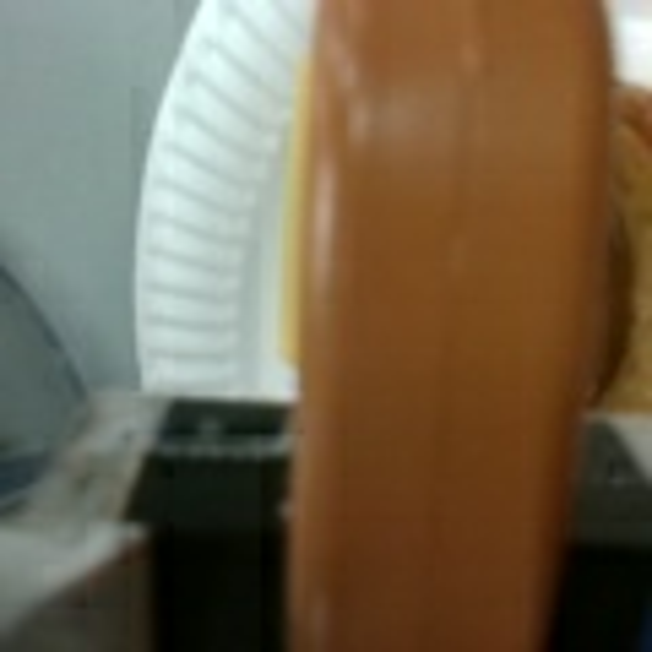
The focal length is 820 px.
Give me the depth of the surface at (x=19, y=355).

27.3 centimeters

Find the distance between the surface at (x=230, y=285) and the camera.

20.6 centimeters

Please report the distance between the lens and the surface at (x=122, y=198).

24.3 centimeters

